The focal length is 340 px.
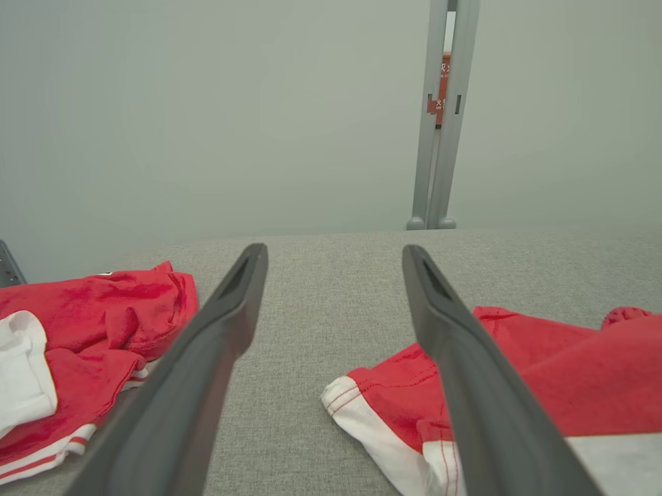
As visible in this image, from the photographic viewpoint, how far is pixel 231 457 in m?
0.20

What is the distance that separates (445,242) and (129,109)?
61.6cm

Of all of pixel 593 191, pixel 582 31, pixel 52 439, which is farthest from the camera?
pixel 593 191

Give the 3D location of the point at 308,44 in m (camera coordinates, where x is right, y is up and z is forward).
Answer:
(-0.039, 0.359, 0.576)

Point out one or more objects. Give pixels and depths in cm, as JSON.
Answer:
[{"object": "small red notice", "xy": [441, 97], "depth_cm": 62.6}]

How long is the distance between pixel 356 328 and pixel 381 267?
96mm

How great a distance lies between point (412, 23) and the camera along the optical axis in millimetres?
565

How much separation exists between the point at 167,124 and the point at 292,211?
11.78 inches

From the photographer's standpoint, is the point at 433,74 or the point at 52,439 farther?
the point at 433,74

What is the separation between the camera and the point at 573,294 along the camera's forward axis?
315 millimetres

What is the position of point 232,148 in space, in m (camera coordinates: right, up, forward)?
(-0.196, 0.200, 0.662)

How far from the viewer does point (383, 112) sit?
63.9 cm

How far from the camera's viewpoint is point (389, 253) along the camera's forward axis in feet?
1.30

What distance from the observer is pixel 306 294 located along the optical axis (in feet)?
1.07

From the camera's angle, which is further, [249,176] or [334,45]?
[249,176]

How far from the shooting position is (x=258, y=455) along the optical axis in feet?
0.67

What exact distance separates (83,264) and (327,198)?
61.0cm

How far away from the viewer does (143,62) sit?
0.58m
